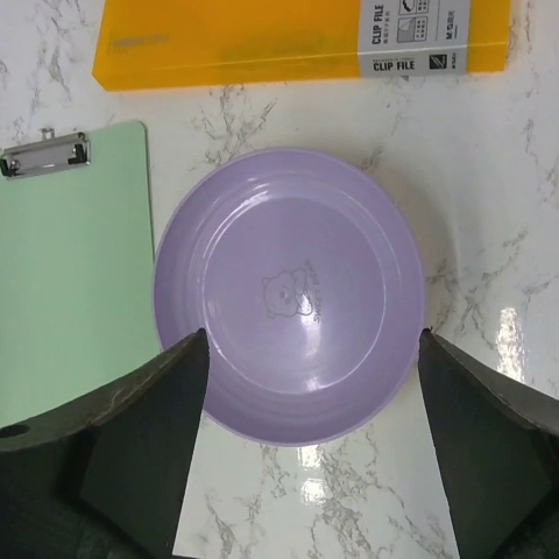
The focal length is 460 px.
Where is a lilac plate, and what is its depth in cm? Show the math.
Position in the image: (288, 255)
Edge pixels: (212, 174), (372, 416)
Size in the image = √((372 - 212)² + (416 - 174)²) = 290 px
Physical size ≈ 19.6 cm
Depth = focal length · physical size / size in the image = 460 · 19.6 / 290 = 31.1 cm
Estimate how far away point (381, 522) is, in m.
0.320
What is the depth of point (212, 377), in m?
0.337
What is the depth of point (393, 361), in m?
0.295
